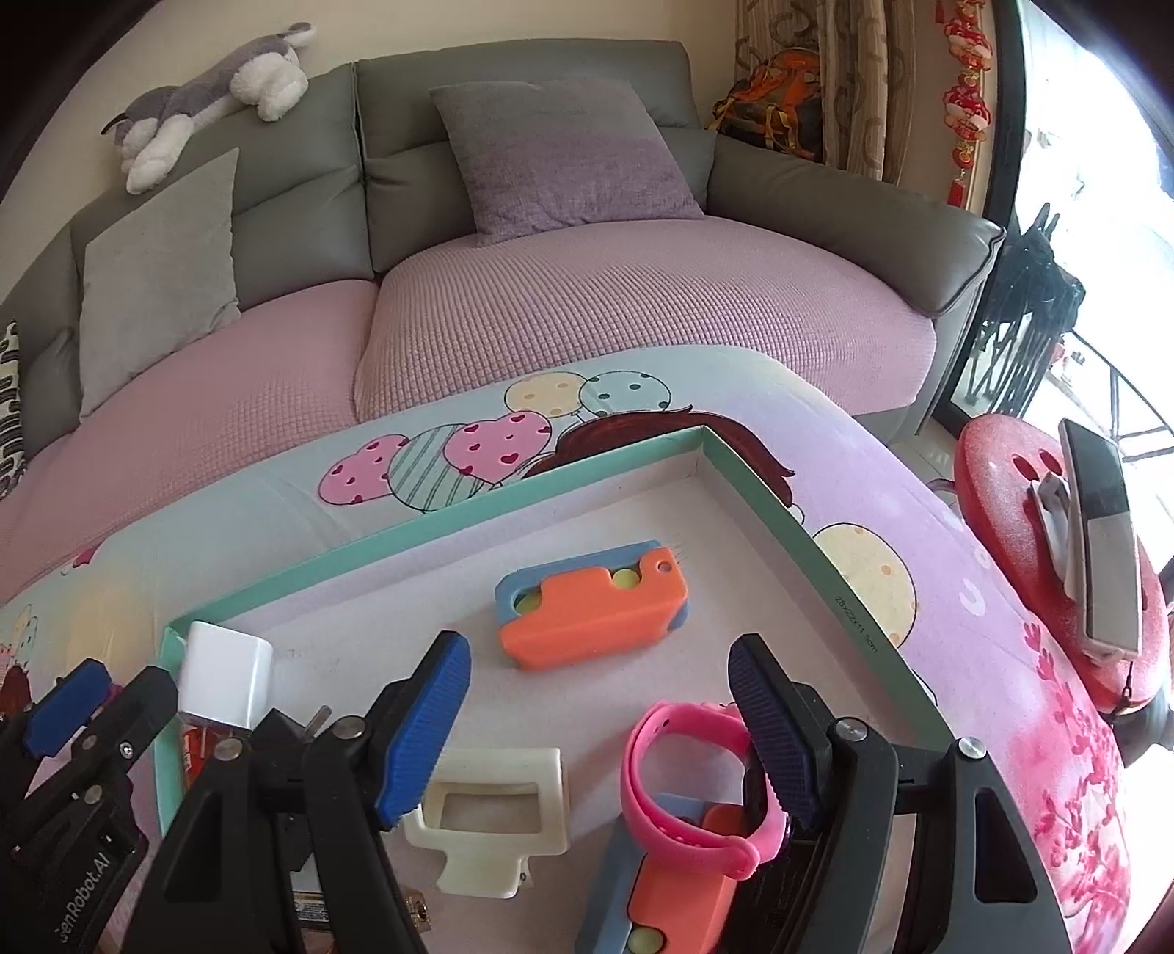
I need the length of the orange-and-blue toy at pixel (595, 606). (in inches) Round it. 3in, roughly.
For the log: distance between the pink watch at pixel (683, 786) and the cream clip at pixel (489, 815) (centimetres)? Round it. I get 7cm.
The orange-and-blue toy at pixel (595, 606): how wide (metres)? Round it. Close to 0.04m.
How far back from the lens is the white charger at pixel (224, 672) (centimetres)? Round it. It's 13cm away.
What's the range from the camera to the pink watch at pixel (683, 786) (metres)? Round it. It's roughly 0.13m from the lens.
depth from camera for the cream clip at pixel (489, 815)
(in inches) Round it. Maybe 4in.
